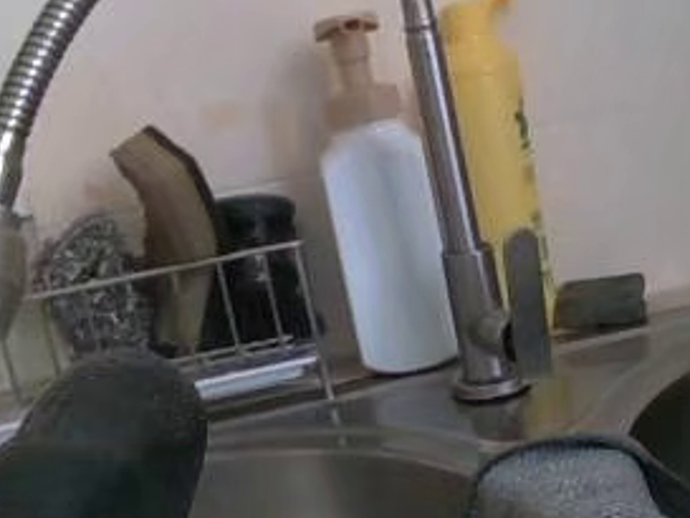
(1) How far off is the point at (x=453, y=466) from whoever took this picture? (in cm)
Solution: 42.9 centimetres
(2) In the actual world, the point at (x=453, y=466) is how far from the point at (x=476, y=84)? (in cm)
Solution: 21.8 centimetres
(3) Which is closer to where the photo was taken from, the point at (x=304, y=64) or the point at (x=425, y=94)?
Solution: the point at (x=425, y=94)
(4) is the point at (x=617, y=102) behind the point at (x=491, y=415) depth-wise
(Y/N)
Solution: Y
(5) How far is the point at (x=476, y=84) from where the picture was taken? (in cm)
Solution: 55.0 centimetres
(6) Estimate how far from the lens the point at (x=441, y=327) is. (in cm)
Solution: 53.9 centimetres
